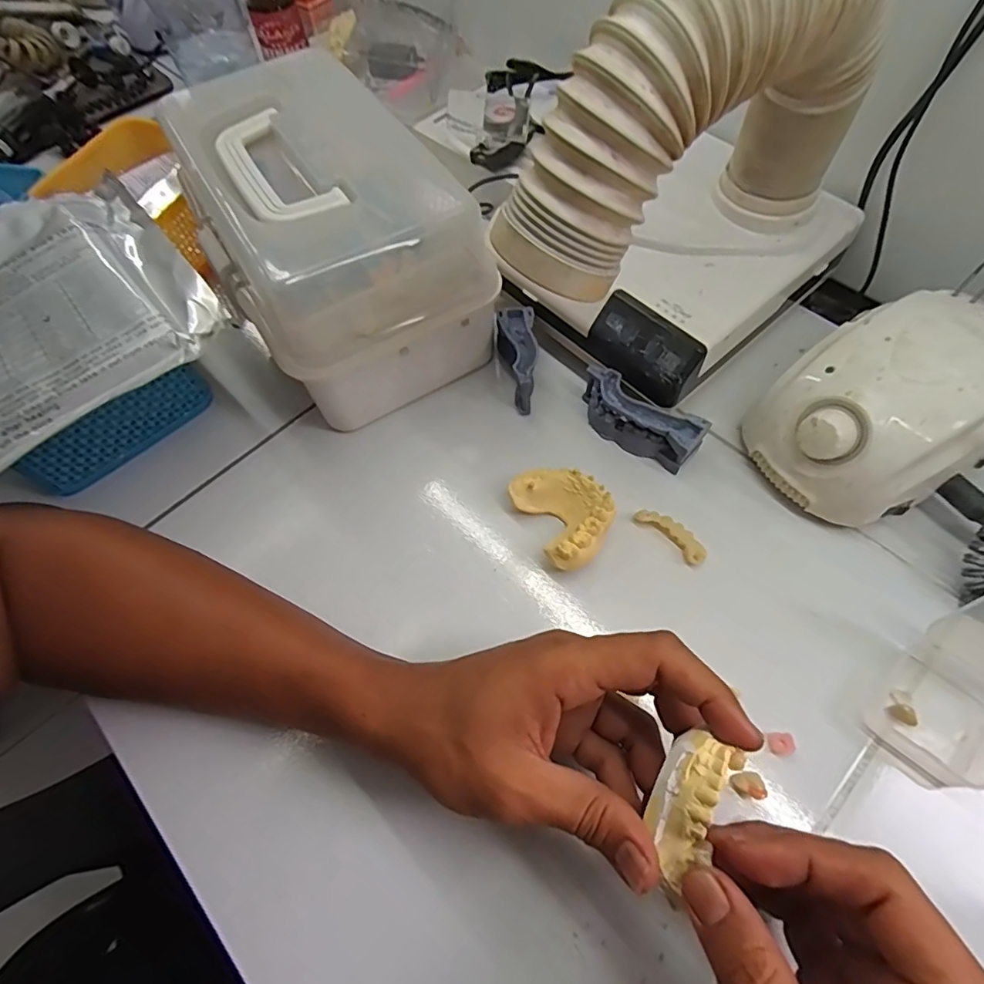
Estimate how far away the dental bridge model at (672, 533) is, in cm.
34.4
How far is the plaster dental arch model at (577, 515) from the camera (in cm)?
34.5
